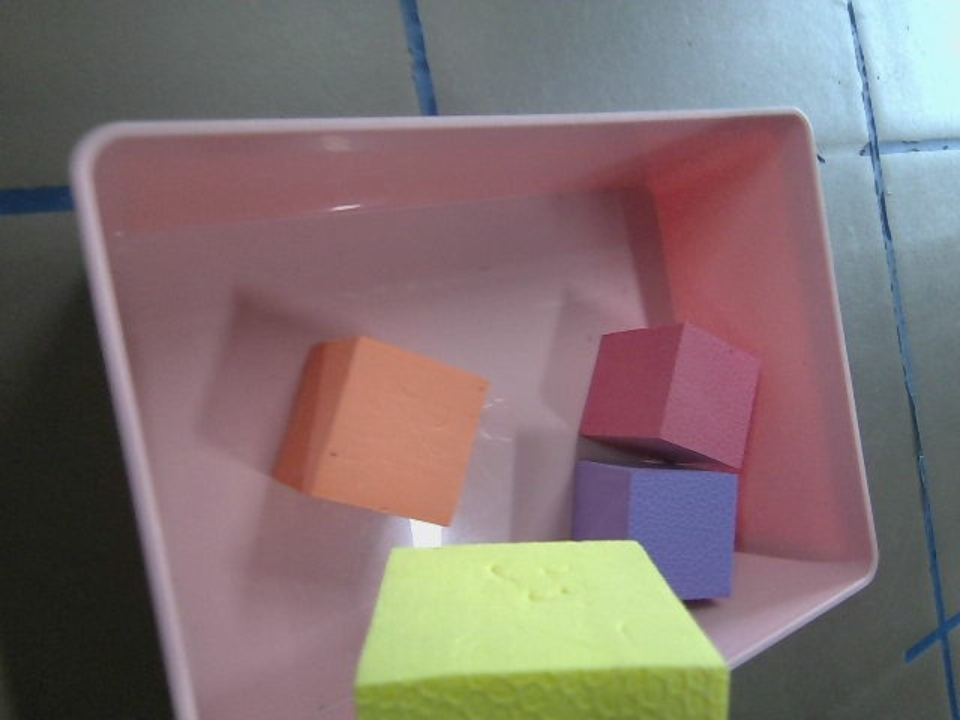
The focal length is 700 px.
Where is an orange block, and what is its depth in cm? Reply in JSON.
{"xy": [384, 420], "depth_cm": 26.8}
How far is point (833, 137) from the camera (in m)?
0.53
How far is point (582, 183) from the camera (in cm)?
38.3
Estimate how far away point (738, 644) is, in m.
0.31
